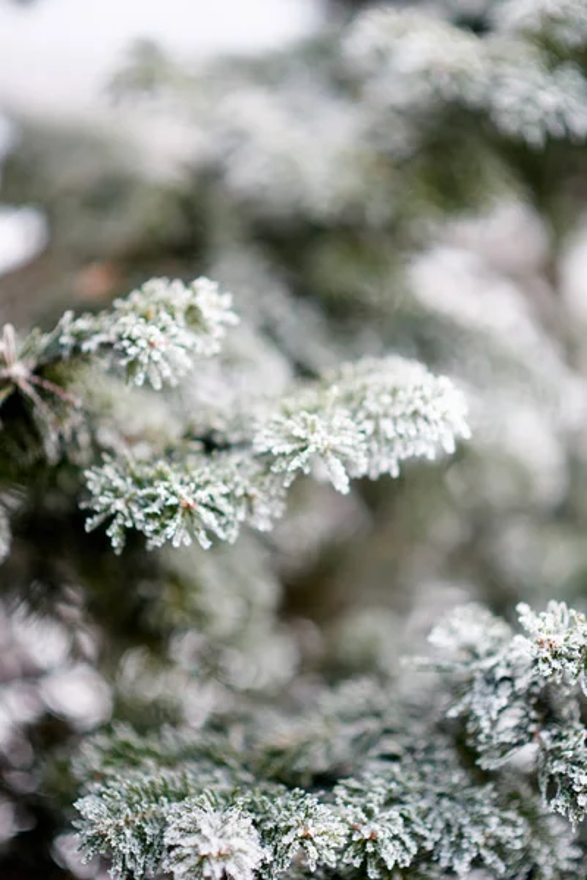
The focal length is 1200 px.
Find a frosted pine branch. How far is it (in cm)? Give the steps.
Position in the image: (278, 449)
Endpoints: (90, 525), (460, 393)
Size in the image = sqrt((460 - 90)**2 + (525 - 393)**2) = 393 px
Physical size ~ 12.0 cm
Depth = focal length * physical size / size in the image = 1200 * 12.0 / 393 = 36.6 cm
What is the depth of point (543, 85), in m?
0.476
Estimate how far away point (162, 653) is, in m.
0.471
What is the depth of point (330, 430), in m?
0.362
